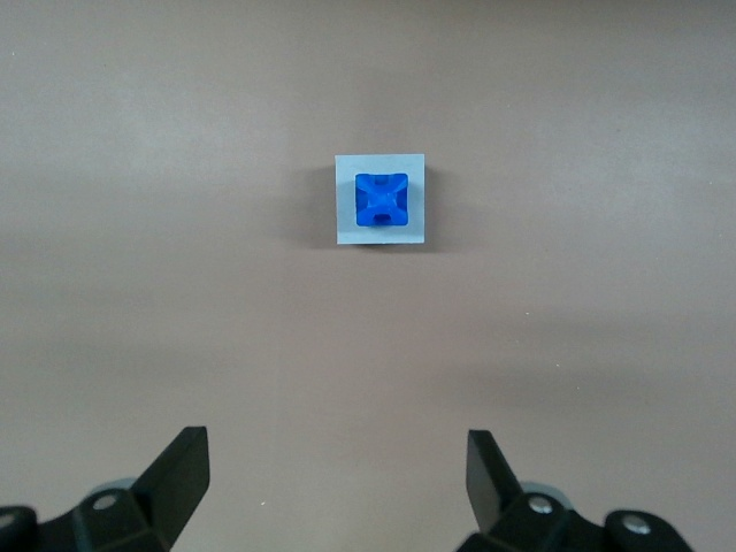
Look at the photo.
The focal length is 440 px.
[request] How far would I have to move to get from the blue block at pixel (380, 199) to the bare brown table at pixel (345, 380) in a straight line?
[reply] 9.9 in.
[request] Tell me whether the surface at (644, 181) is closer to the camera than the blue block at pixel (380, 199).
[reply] Nope.
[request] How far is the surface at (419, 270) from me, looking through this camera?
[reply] 21.5 in.
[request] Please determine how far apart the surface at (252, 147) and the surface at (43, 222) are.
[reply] 11.0 in.
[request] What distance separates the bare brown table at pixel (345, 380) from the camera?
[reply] 22.4 in.
